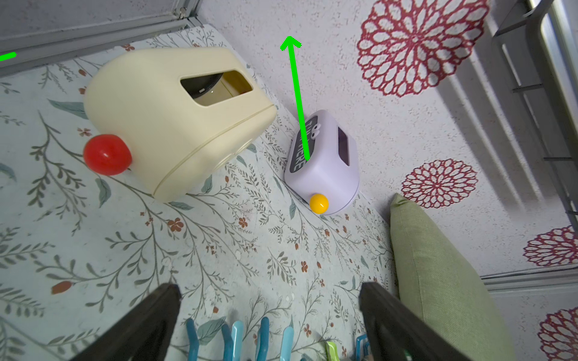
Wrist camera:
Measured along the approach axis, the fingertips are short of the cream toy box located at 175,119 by 9.7 cm.
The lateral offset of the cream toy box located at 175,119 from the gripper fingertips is 7.7 cm left.
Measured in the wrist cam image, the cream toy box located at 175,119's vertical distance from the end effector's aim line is 5.6 cm up.
